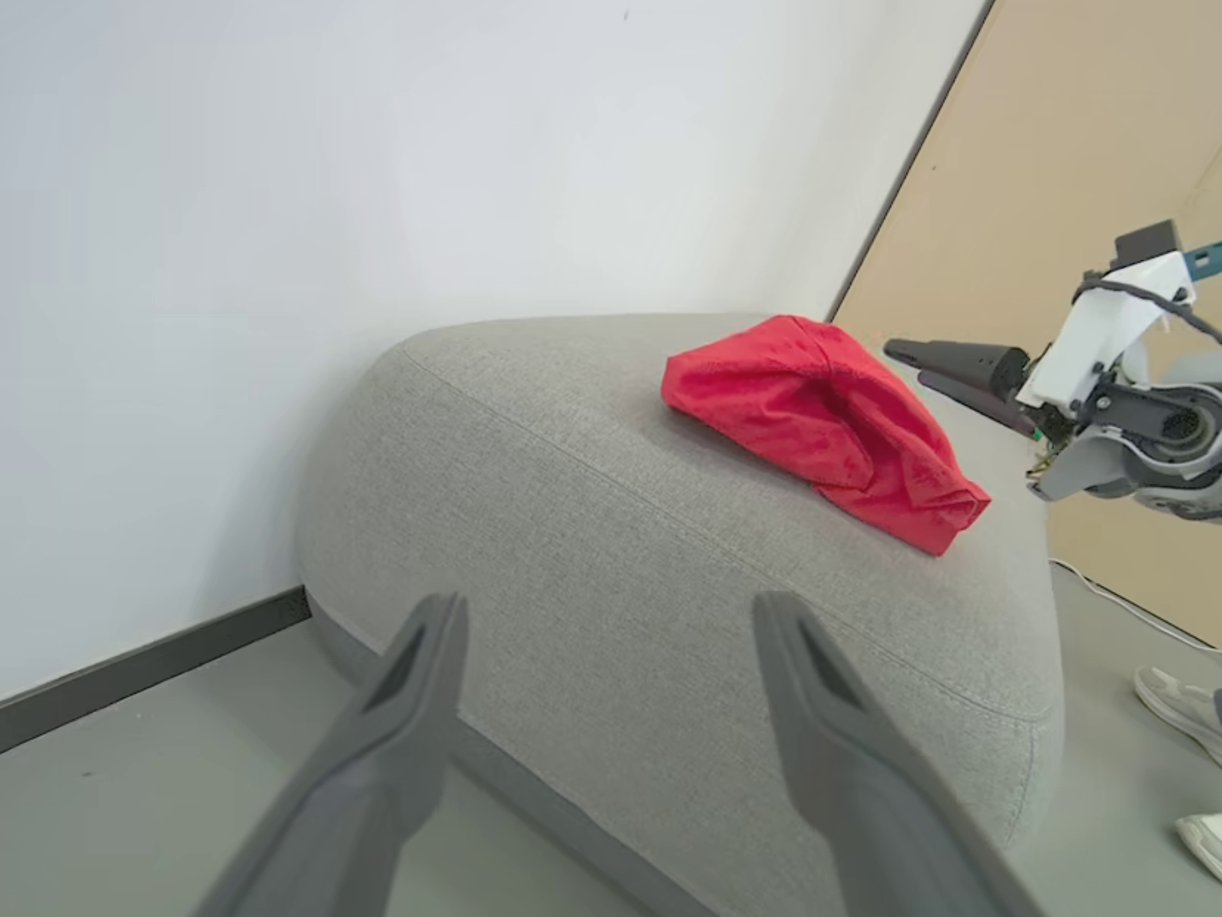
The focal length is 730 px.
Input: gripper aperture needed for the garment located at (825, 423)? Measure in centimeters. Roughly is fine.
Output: 9 cm
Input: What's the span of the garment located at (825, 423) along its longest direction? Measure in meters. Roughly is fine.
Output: 0.20 m
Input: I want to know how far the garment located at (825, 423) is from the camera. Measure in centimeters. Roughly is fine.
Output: 45 cm
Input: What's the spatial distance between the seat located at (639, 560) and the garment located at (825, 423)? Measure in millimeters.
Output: 145 mm
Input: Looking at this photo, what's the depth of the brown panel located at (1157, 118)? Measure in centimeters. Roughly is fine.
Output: 139 cm
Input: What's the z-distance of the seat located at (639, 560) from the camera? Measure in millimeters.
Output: 438 mm
